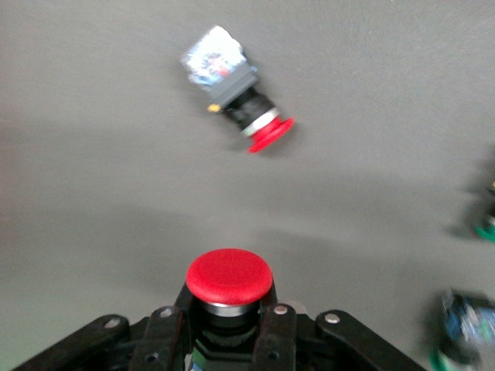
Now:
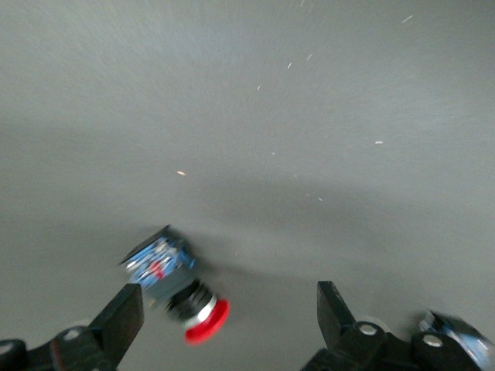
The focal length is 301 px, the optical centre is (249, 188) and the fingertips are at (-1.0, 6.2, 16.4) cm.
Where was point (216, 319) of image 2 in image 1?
[277, 129]
